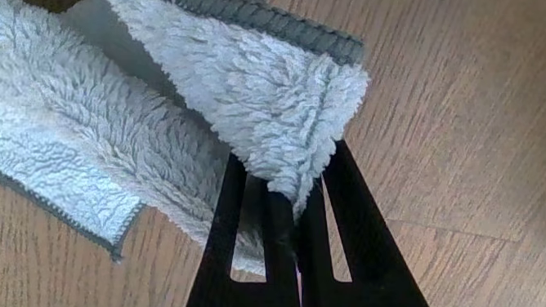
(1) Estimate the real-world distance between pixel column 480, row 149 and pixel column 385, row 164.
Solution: Approximately 70 millimeters.
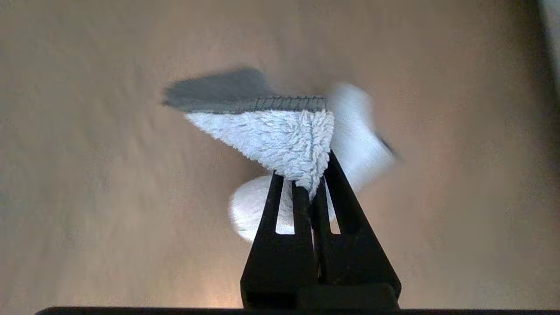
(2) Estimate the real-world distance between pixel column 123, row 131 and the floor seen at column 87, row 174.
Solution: Approximately 57 millimeters.
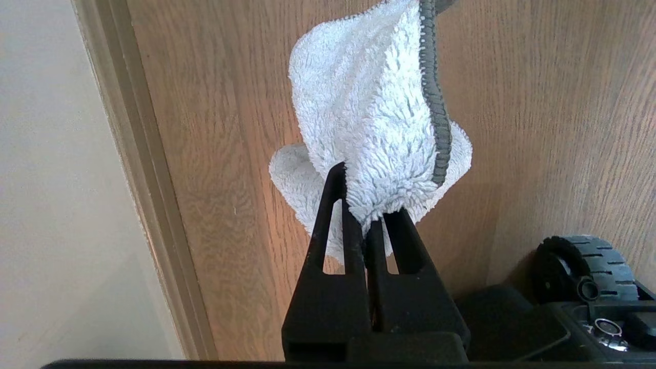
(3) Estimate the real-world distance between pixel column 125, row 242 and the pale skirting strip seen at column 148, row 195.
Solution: Approximately 68 millimeters.
